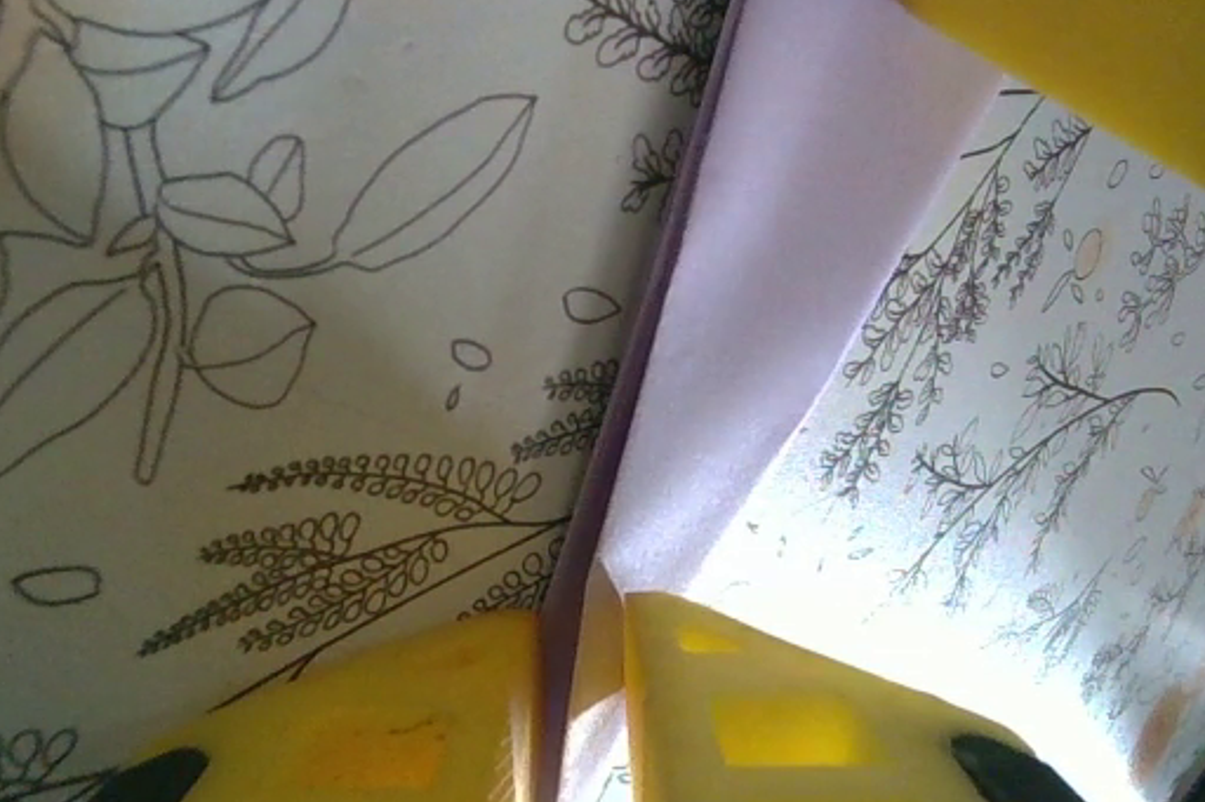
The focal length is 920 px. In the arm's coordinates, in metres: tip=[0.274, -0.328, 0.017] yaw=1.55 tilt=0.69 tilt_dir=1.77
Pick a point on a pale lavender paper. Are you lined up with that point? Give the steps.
Pale lavender paper: at (846, 107)
Going straight down, the gripper lands at: (576, 642)
Gap right in the image ≈ 0.034 m
Gap up in the image ≈ 0.052 m
Image right, in the arm's axes = (cos(yaw), sin(yaw)) = (cos(1.55), sin(1.55)) = (0.021, 1.000)
Image up, in the arm's axes = (-sin(yaw), cos(yaw)) = (-1.000, 0.021)
Move = gap right × image right + gap up × image up = 0.034 × (0.021, 1.000) + 0.052 × (-1.000, 0.021) = (-0.051, 0.035) m
Target = tip + move = (0.274, -0.328) + (-0.051, 0.035) = (0.223, -0.293) m
Distance to move = √((-0.051)² + 0.035²) = 0.062 m
Lined up (within 0.02 m)? 0.062 ≥ 0.02, so no
